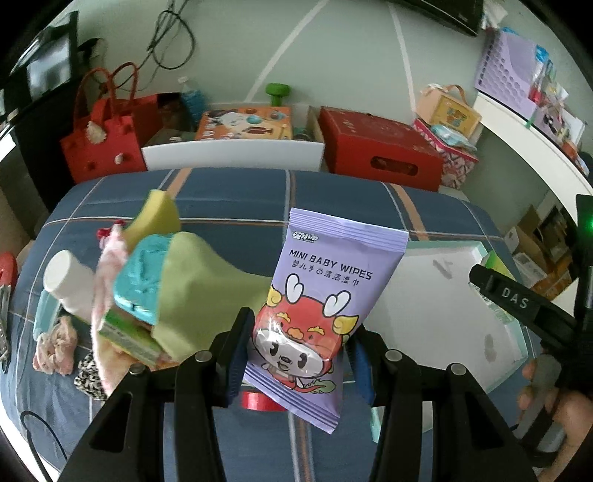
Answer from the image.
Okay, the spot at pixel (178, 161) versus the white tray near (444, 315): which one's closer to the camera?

The white tray near (444, 315).

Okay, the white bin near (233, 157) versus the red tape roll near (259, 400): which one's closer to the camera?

The red tape roll.

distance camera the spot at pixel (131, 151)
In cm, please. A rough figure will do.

39 cm.

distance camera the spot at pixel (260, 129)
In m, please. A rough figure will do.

0.47 m.

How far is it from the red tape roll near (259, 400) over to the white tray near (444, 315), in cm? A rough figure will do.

26 cm.

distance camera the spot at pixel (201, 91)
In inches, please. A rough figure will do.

21 in.

